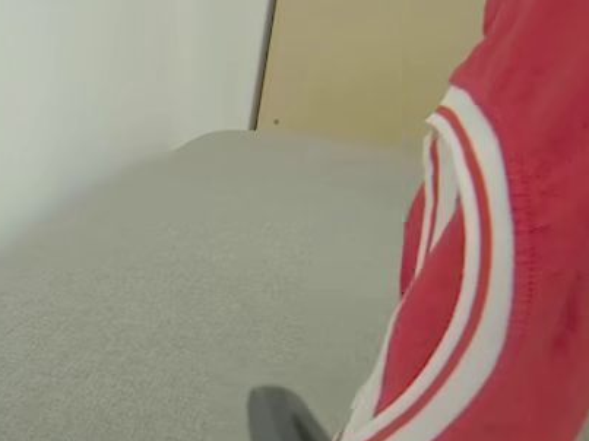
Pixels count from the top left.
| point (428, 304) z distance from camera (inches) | 10.1 |
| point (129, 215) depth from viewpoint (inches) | 31.1 |
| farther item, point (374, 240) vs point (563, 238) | point (374, 240) |
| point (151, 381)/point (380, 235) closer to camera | point (151, 381) |
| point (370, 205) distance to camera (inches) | 37.8 |
